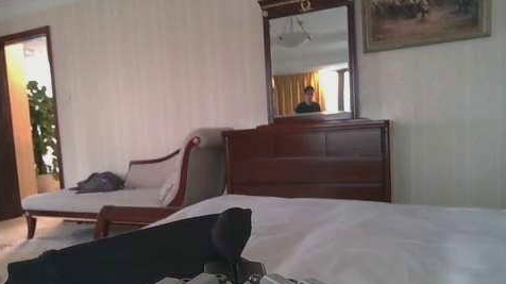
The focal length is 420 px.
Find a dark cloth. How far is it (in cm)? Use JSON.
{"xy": [102, 181], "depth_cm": 386.5}
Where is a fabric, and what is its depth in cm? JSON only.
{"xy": [468, 276], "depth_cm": 62.8}
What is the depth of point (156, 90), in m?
3.886
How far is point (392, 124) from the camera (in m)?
3.040
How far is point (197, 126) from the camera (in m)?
3.734
